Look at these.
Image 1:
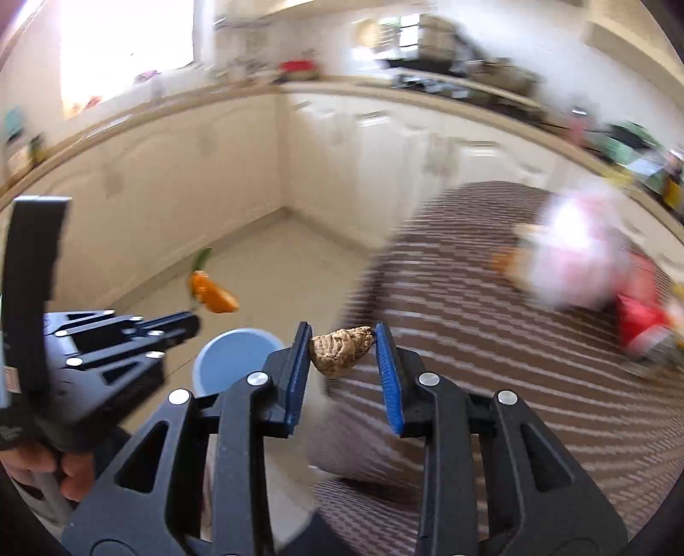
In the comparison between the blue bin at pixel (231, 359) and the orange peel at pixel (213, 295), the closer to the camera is the orange peel.
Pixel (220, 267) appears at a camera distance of 1206 mm.
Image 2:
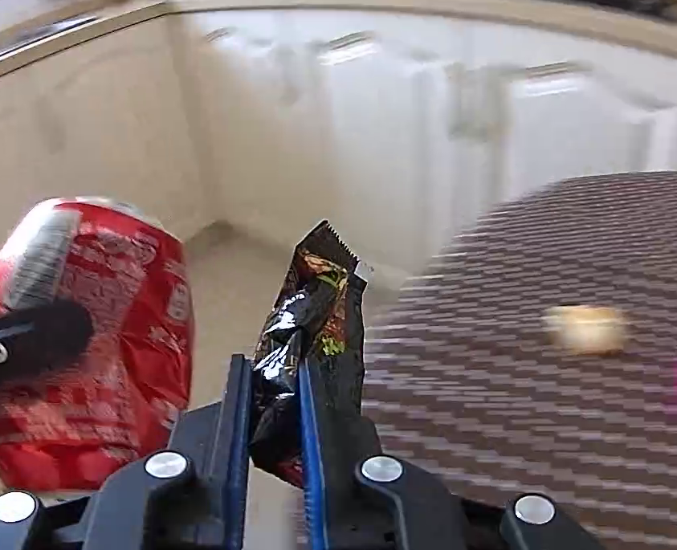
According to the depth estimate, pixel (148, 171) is 1273 mm from the camera.
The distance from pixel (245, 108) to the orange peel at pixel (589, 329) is 1111 mm.
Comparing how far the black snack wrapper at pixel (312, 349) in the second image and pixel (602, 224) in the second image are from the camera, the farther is pixel (602, 224) in the second image.
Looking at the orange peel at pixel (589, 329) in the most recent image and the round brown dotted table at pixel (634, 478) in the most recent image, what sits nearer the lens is the round brown dotted table.
